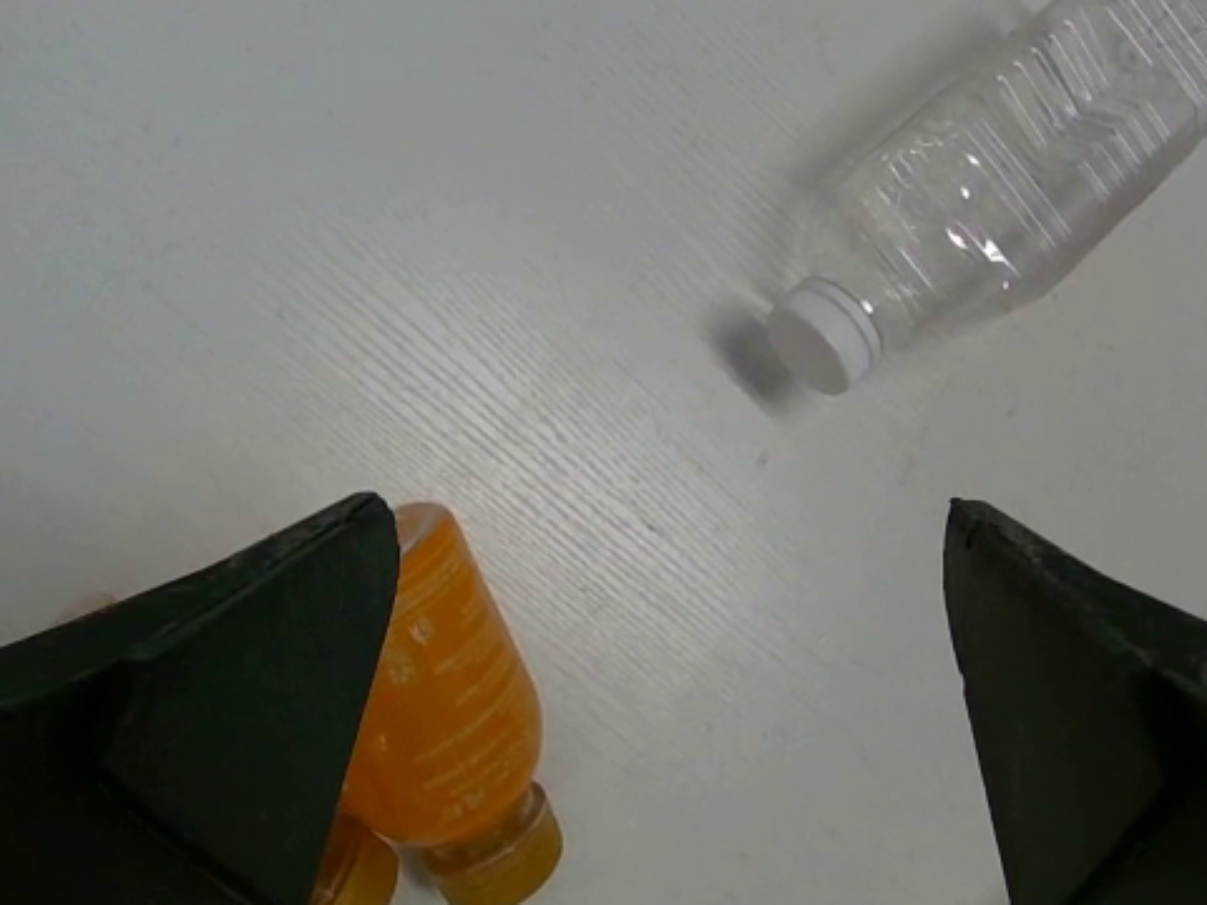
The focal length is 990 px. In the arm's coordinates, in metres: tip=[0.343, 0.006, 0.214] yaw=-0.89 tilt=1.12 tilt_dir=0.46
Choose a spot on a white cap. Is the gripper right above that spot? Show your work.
White cap: pixel (823, 330)
Going straight down, the gripper lands at: (473, 554)
Offset right in the picture: about 0.112 m
Offset up in the picture: about 0.076 m
Picture right, in the arm's axes = (cos(yaw), sin(yaw)) = (cos(-0.89), sin(-0.89)) = (0.629, -0.777)
Picture up, in the arm's axes = (-sin(yaw), cos(yaw)) = (0.777, 0.629)
Move = offset right * picture right + offset up * picture up = 0.112 * (0.629, -0.777) + 0.076 * (0.777, 0.629) = (0.130, -0.039) m
Target = tip + move = (0.343, 0.006) + (0.130, -0.039) = (0.473, -0.033) m
Length of the move = sqrt(0.130^2 + (-0.039)^2) = 0.136 m
Lined up (within 0.02 m)? 0.136 >= 0.02, so no
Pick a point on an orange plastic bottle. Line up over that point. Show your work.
Orange plastic bottle: pixel (448, 745)
Going straight down, the gripper lands at: (473, 554)
Offset right in the picture: about -0.005 m
Offset up in the picture: about -0.051 m
Picture right, in the arm's axes = (cos(yaw), sin(yaw)) = (cos(-0.89), sin(-0.89)) = (0.629, -0.777)
Picture up, in the arm's axes = (-sin(yaw), cos(yaw)) = (0.777, 0.629)
Move = offset right * picture right + offset up * picture up = -0.005 * (0.629, -0.777) + (-0.051) * (0.777, 0.629) = (-0.043, -0.028) m
Target = tip + move = (0.343, 0.006) + (-0.043, -0.028) = (0.300, -0.022) m
Length of the move = sqrt((-0.043)^2 + (-0.028)^2) = 0.051 m
Already lined up (within 0.02 m)? 0.051 >= 0.02, so no
